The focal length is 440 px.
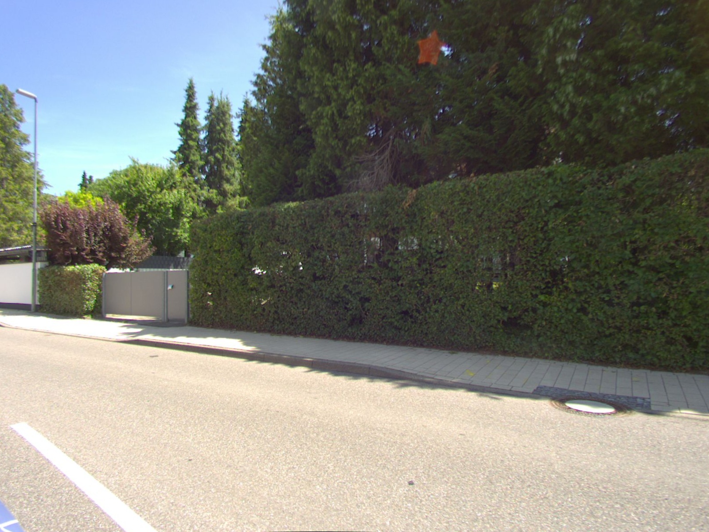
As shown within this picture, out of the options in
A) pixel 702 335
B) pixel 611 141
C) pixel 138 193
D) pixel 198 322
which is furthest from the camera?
pixel 138 193

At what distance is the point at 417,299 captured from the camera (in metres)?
7.80

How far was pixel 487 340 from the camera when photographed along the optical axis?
23.6 feet

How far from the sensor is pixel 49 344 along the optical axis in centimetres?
954

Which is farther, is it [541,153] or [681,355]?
[541,153]

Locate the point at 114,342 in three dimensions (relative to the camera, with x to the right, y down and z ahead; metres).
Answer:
(-5.41, 1.66, 9.59)

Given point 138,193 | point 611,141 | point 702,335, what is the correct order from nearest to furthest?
point 702,335, point 611,141, point 138,193

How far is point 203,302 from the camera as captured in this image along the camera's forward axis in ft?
35.8

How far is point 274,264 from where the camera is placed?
9375 millimetres

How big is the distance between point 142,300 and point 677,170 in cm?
1322

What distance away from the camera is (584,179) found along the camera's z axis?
6.63 m

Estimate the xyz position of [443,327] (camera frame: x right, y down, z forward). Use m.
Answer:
(1.48, 1.01, 7.54)

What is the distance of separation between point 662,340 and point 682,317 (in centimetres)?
37

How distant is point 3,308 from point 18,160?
11.9 metres

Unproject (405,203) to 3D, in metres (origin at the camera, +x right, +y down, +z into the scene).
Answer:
(0.88, -1.07, 7.81)

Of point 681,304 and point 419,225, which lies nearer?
point 681,304

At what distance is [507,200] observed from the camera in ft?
22.8

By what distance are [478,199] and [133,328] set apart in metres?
9.93

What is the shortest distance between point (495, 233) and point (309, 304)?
3.98m

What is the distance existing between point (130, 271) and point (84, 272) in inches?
100

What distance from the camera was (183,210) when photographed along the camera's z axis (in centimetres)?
2071

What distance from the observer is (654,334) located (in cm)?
643
